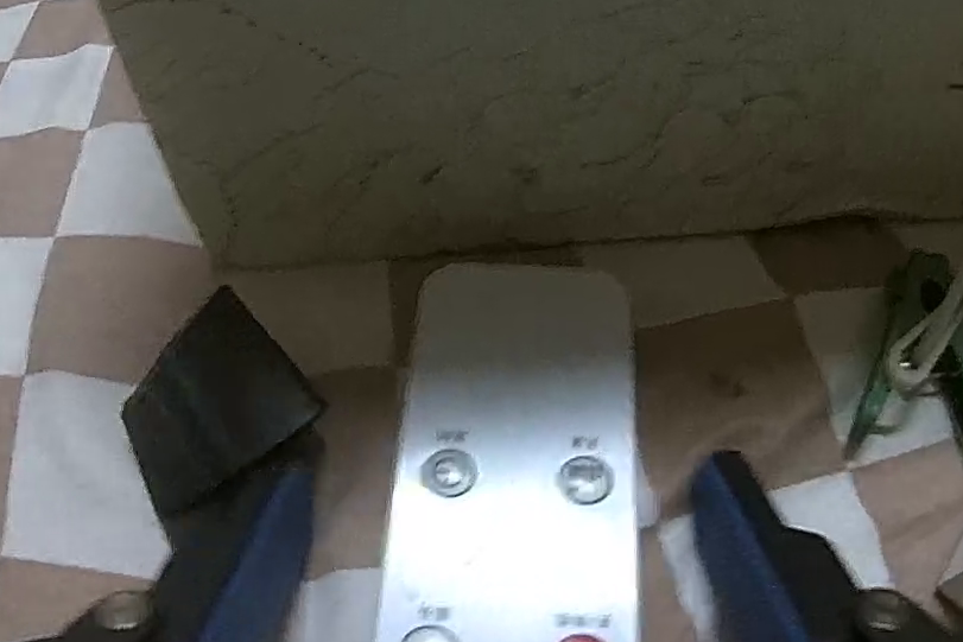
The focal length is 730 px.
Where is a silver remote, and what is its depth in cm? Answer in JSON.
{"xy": [506, 604], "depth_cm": 9.8}
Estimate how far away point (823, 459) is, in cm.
11.8
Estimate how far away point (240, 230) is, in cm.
13.8
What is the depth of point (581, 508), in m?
0.107
